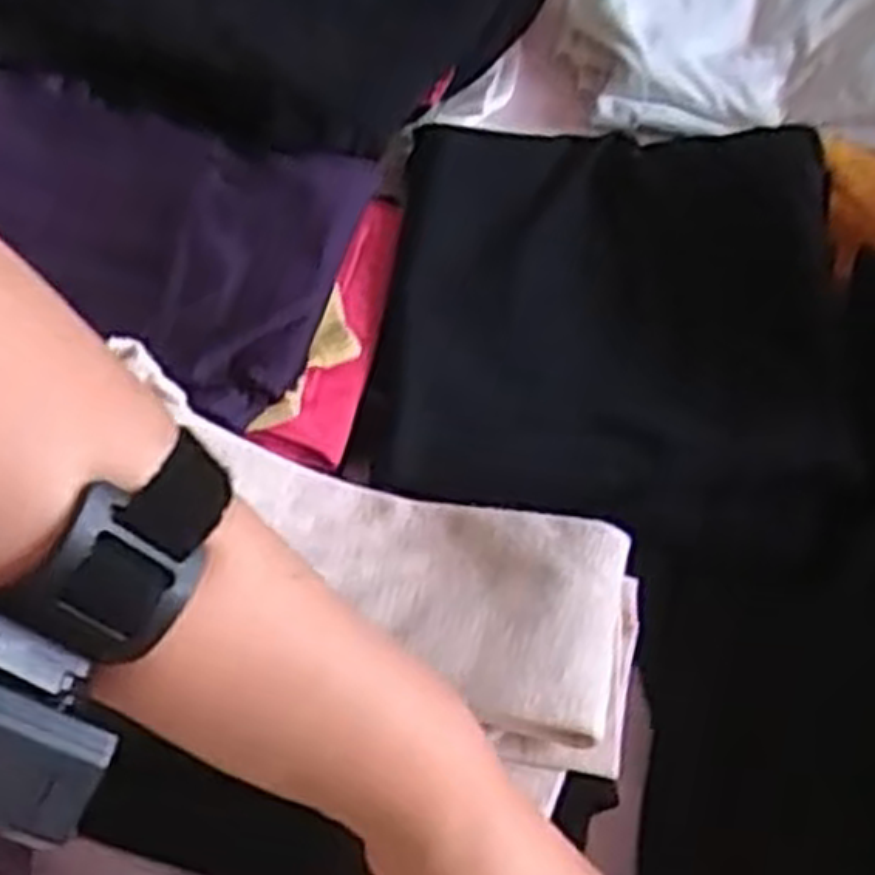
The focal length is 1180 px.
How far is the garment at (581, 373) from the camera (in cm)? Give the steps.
Edge pixels: (363, 432), (854, 432)
Actual size ~ 25.2 cm
Size in the image = 854 - 363 = 491 px
Depth = focal length * actual size / size in the image = 1180 * 25.2 / 491 = 60.6 cm
